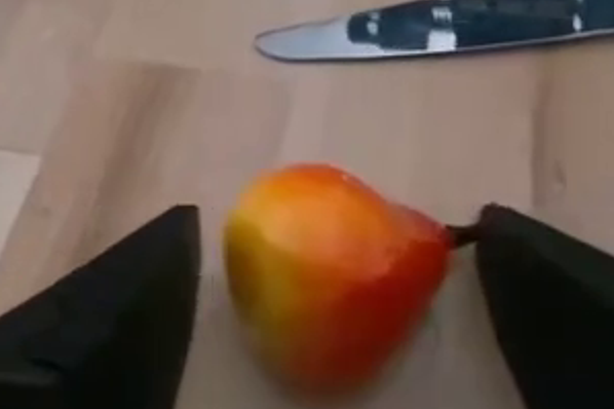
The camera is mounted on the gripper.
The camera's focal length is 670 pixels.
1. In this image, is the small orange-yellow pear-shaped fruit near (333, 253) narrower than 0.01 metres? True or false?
False.
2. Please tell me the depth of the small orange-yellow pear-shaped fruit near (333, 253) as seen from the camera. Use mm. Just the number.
87
